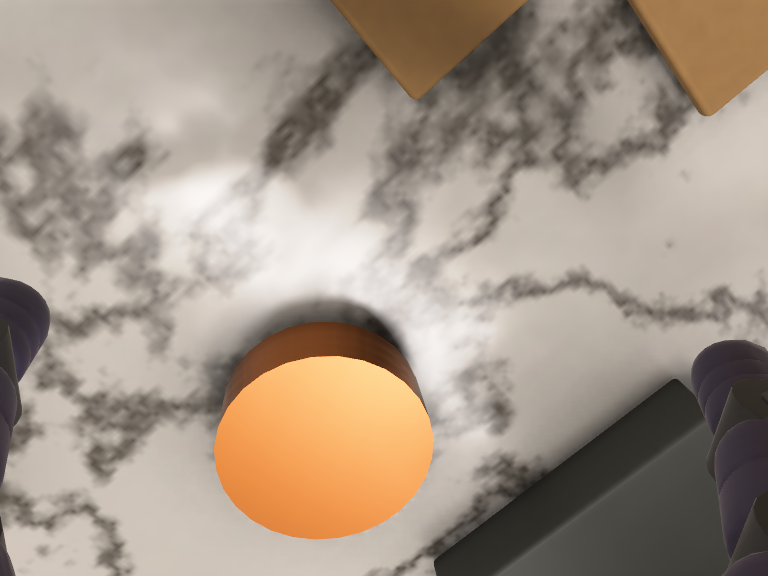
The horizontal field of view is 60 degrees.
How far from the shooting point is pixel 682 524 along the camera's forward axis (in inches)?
9.44

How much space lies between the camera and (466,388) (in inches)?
9.37

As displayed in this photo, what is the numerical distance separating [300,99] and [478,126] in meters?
0.055

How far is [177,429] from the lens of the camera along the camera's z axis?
230 millimetres

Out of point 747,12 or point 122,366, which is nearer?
point 747,12

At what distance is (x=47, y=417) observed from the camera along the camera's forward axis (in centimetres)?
22.3

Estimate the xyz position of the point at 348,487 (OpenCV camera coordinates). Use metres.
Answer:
(-0.012, 0.066, 0.218)

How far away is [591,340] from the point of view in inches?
9.32

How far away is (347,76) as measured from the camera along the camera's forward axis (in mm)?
194

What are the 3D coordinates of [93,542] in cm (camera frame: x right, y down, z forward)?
(-10.7, 9.4, 24.4)

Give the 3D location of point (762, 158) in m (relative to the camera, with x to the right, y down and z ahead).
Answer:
(0.125, -0.043, 0.219)

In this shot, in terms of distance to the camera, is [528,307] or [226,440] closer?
[226,440]

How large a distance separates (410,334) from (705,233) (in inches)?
4.21

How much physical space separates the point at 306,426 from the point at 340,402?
0.044 ft

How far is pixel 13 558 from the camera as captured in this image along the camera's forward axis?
0.795ft

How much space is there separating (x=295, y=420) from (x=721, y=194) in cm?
16.0

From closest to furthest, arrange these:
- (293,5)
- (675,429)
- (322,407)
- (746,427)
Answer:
(746,427), (293,5), (322,407), (675,429)

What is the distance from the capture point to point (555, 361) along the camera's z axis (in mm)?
238

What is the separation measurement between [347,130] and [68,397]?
12.9 centimetres

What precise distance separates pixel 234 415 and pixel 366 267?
6.3cm

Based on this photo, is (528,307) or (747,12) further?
(528,307)

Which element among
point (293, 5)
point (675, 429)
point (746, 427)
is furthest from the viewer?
point (675, 429)

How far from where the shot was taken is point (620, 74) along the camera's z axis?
20.3cm
